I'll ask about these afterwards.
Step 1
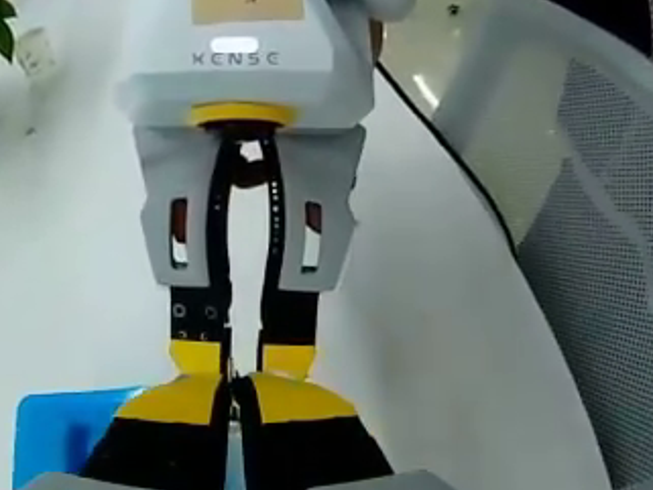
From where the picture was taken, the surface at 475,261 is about three hundred twenty-six millimetres away.
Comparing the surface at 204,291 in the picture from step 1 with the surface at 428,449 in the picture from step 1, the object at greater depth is the surface at 428,449 in the picture from step 1.
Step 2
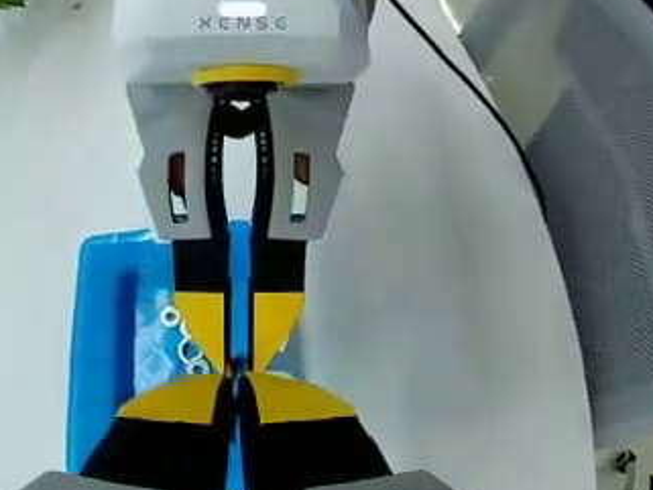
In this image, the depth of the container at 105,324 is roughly two hundred sixty-eight millimetres.
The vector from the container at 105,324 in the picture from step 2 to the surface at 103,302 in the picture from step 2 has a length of sixteen millimetres.
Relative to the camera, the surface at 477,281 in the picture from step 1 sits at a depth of three hundred fifteen millimetres.
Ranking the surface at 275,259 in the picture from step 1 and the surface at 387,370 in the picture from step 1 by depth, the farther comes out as the surface at 387,370 in the picture from step 1.
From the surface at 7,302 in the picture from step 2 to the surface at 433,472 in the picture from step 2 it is three hundred fifty-six millimetres.
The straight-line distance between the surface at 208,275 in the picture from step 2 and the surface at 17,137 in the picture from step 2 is three hundred sixty-two millimetres.
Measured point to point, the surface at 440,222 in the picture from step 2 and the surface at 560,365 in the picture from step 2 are one hundred fifty-two millimetres apart.
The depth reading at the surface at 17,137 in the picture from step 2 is three hundred sixty-one millimetres.
